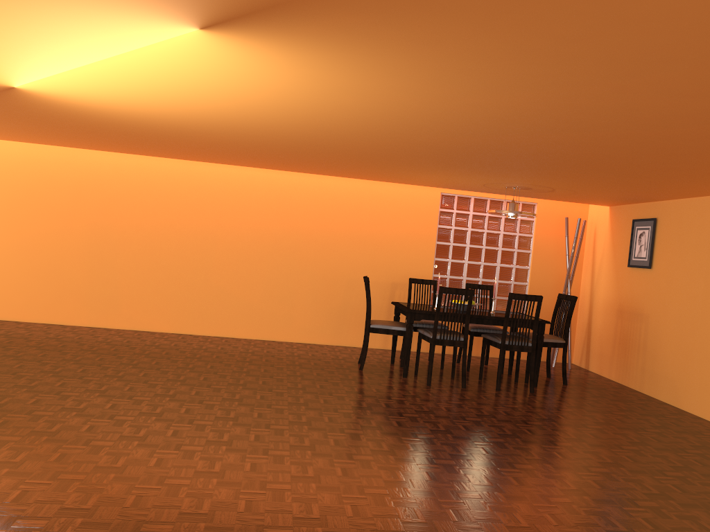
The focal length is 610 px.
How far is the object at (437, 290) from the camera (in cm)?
537.7
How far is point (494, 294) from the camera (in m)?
5.505
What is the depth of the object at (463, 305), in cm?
549.4
